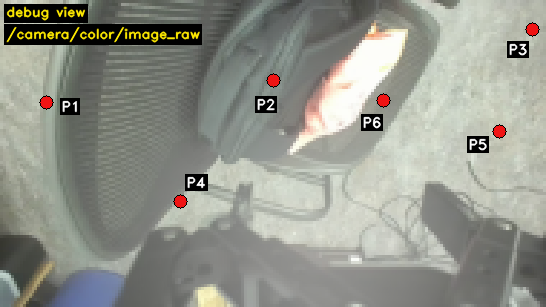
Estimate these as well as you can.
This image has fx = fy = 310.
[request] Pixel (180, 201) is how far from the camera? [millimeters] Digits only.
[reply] 1624
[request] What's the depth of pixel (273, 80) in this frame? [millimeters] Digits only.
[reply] 403
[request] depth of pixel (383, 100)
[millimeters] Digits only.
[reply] 863
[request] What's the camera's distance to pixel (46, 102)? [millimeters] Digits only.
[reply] 298
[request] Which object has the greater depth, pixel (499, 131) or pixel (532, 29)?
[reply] pixel (499, 131)
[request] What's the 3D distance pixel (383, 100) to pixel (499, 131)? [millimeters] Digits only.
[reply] 853
